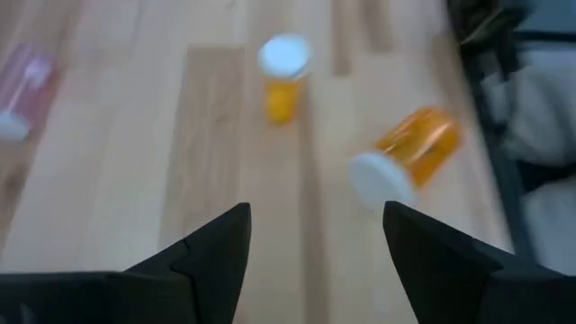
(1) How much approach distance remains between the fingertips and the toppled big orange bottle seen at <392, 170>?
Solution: Approximately 5.4 centimeters.
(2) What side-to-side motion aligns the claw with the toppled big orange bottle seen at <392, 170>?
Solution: 4.6 centimeters to the right, roughly.
